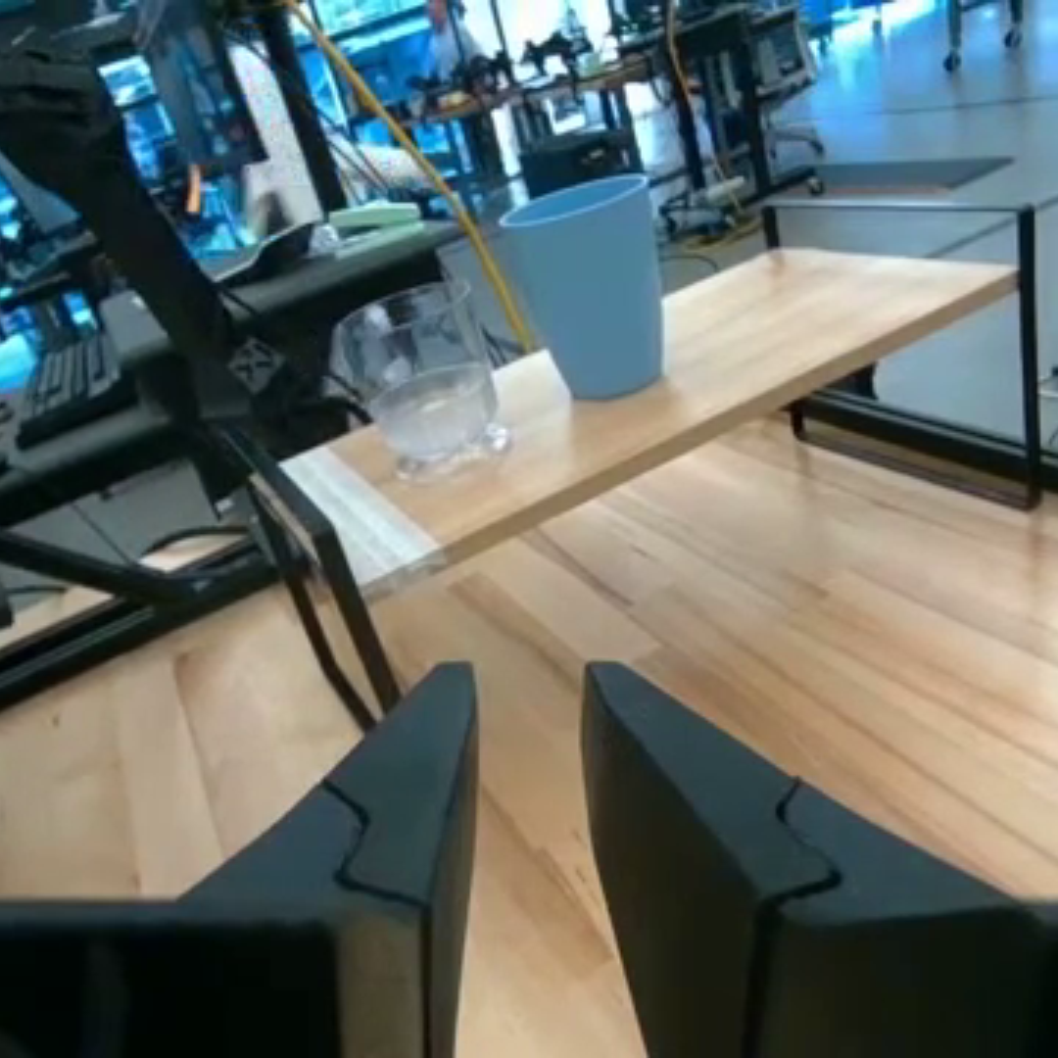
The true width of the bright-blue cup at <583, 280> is 0.072 m.
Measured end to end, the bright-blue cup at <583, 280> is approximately 0.113 m.
